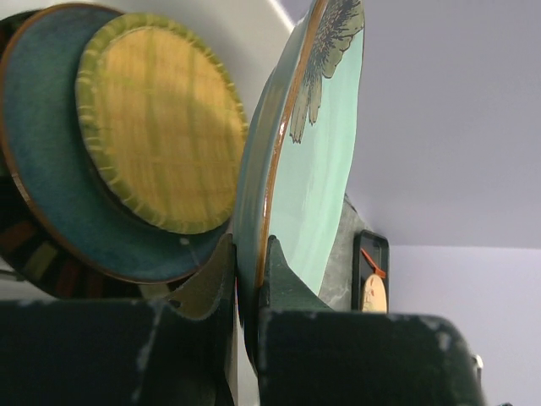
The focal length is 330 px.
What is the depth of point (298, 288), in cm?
8.8
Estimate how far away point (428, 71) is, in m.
0.418
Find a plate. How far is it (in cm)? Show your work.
Location: (162, 117)
Endpoints: (112, 21), (215, 226)
Apparent size = √((215 - 112)² + (226 - 21)²) = 229 px
Physical size ≈ 17.2 cm
Depth = focal length × physical size / apparent size = 330 × 17.2 / 229 = 24.8 cm
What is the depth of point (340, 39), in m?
0.177
